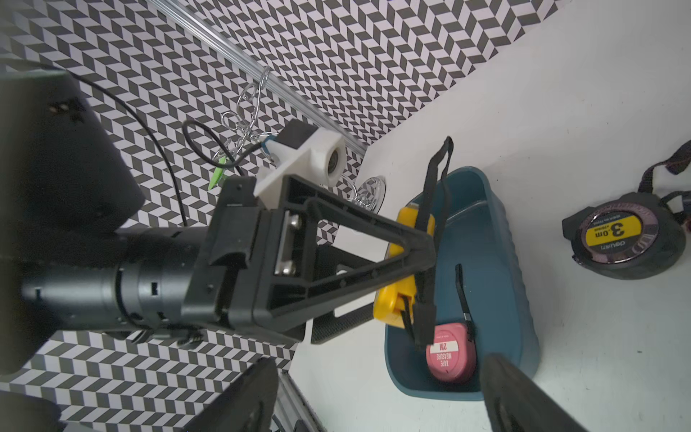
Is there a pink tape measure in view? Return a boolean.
true
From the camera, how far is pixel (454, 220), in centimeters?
About 35.7 cm from the camera.
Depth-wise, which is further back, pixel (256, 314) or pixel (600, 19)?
Pixel (600, 19), it's more distant.
